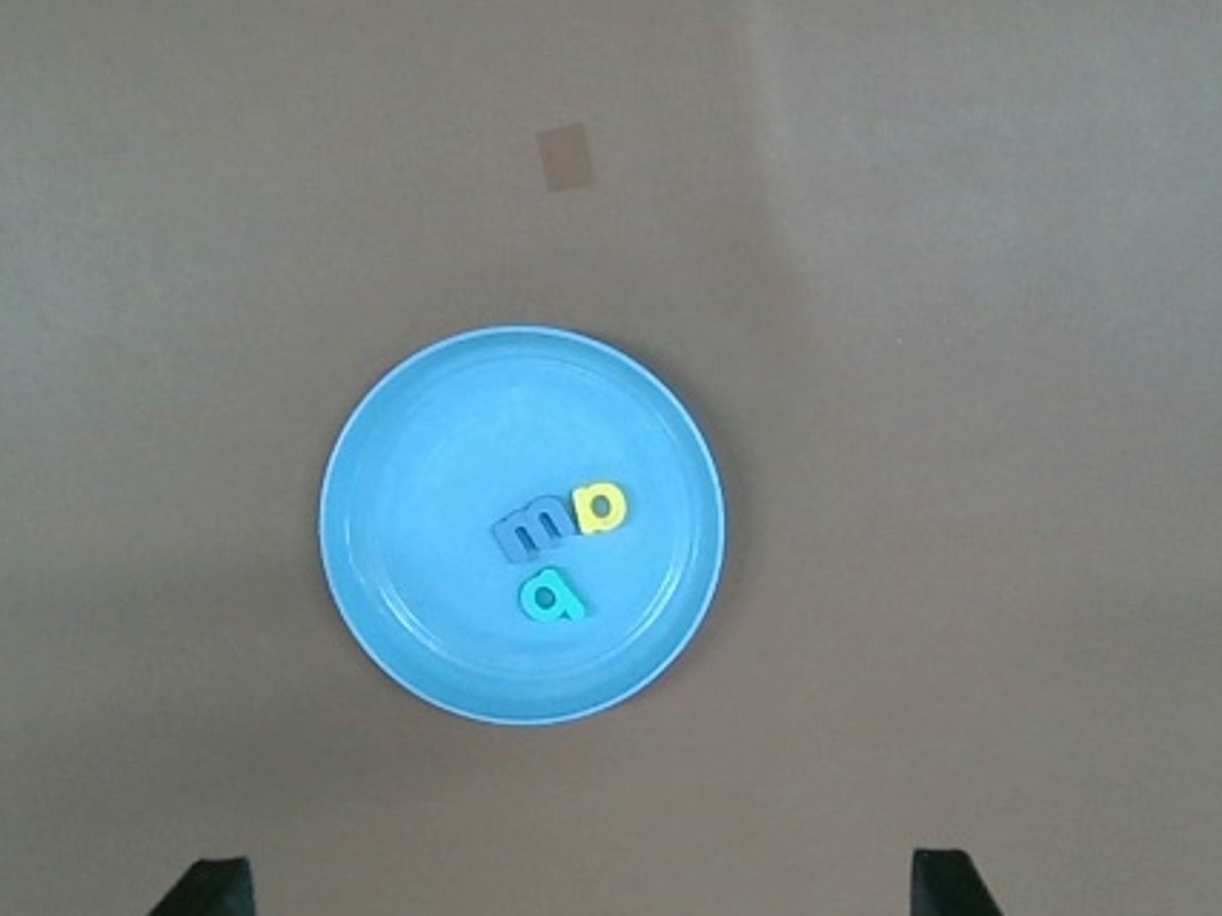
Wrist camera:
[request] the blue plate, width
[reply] Roughly 0.197m
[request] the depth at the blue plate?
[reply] Roughly 0.562m
